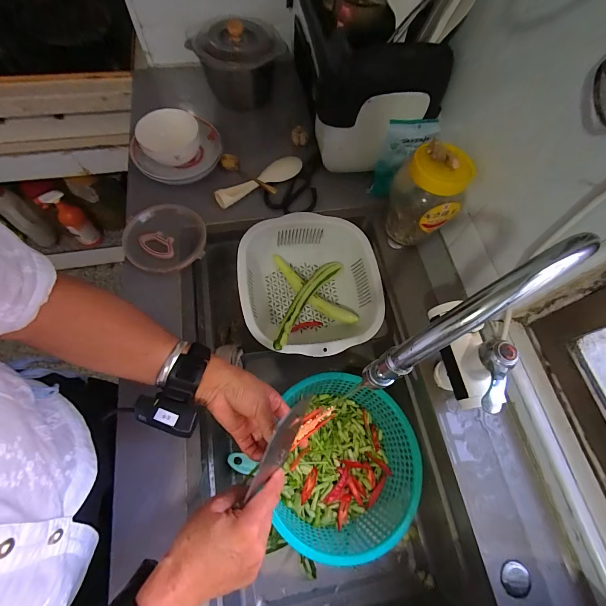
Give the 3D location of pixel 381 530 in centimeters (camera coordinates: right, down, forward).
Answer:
(12.9, 37.6, 52.2)

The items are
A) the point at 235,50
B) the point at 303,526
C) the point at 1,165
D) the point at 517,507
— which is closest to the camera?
the point at 517,507

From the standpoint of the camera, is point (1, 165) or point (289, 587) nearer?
point (289, 587)

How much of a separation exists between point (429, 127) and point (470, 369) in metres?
0.418

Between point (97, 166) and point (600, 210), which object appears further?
point (97, 166)

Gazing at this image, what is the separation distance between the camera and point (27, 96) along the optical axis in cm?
77.5

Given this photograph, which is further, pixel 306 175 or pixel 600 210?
pixel 306 175

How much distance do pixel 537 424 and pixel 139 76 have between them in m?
1.093

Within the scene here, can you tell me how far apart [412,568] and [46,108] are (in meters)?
1.299

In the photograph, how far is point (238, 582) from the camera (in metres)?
0.312

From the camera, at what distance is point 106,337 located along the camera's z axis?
0.348 m

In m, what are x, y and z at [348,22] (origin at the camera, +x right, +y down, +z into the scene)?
(0.072, -0.443, 0.499)

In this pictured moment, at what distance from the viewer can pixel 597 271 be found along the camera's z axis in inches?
14.68

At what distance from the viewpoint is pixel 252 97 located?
2.297ft

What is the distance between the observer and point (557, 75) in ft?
1.505

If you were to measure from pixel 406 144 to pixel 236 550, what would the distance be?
2.101ft

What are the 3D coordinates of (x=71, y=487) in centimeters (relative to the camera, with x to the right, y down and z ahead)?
(-25.0, 19.9, 34.0)

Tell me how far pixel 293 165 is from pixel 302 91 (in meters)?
0.178

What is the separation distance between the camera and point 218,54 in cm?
62.9

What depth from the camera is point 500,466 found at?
46.6cm

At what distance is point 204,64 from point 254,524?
80.9cm

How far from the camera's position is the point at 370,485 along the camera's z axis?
1.957 feet

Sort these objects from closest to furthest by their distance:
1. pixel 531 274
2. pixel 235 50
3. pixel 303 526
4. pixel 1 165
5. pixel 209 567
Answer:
pixel 531 274 < pixel 209 567 < pixel 303 526 < pixel 235 50 < pixel 1 165
